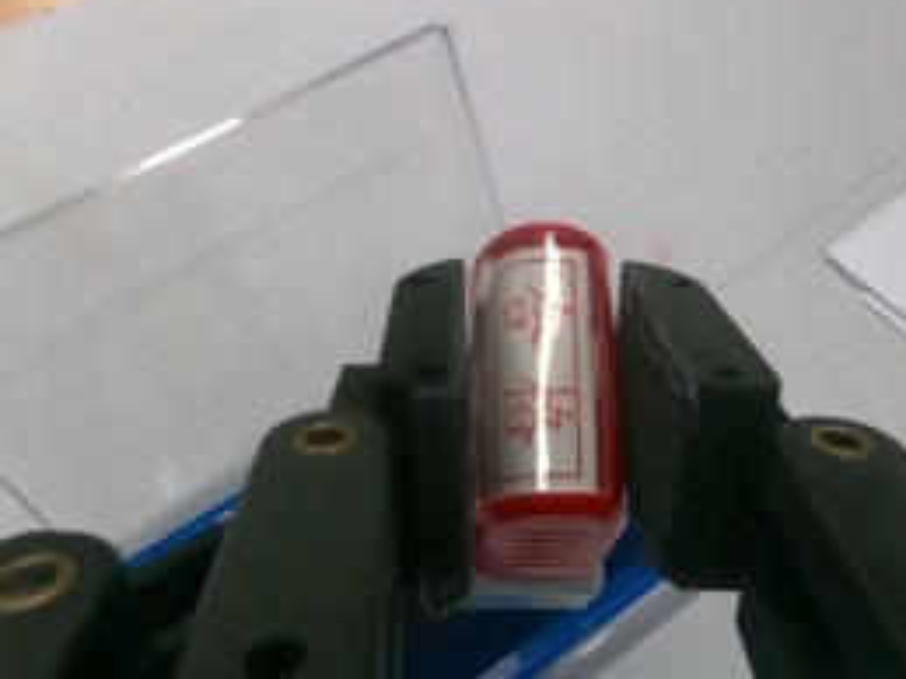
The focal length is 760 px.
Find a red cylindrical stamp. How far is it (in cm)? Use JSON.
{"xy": [547, 460], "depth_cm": 10.0}
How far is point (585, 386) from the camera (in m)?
0.104
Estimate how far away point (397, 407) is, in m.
0.085
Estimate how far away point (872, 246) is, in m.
0.246
